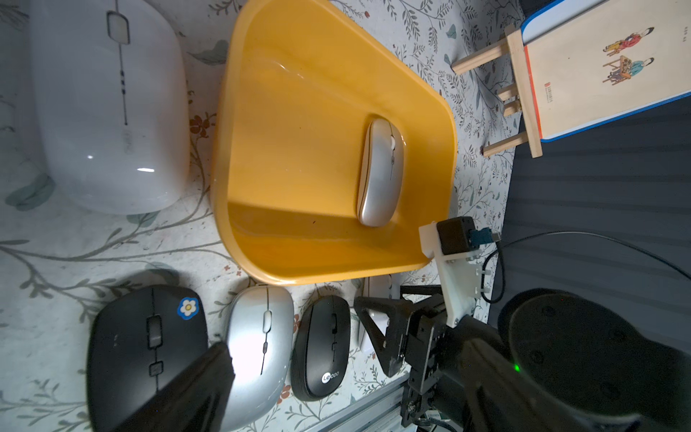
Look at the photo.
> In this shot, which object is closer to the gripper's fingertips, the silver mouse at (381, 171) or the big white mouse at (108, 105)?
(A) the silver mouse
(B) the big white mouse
(B) the big white mouse
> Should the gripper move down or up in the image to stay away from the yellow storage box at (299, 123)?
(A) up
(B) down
(B) down
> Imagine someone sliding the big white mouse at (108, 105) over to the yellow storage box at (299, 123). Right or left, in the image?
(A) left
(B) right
(B) right
